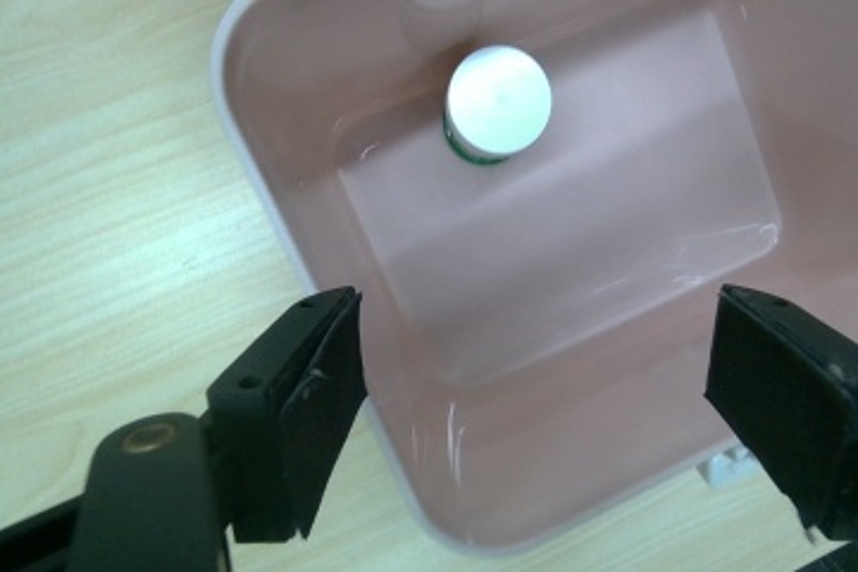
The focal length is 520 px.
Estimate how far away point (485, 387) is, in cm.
26.5
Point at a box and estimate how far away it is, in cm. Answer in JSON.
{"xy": [577, 260], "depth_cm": 26.3}
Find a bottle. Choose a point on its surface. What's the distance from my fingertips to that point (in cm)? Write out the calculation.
Where the fingertips would meet: pixel (530, 320), depth ≈ 11.4 cm
Bottle: pixel (496, 106), depth ≈ 19.4 cm
Forward = object depth − fingertip depth = 19.4 − 11.4 = 8.0 cm
Right of the fingertips ≈ -0.6 cm
Down from the fingertips ≈ -7.5 cm
Straight-line distance = √(forward² + right² + down²) = √(8.0² + (-0.6)² + (-7.5)²) = 11.0 cm
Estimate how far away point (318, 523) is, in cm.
26.3
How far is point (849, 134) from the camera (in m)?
0.22
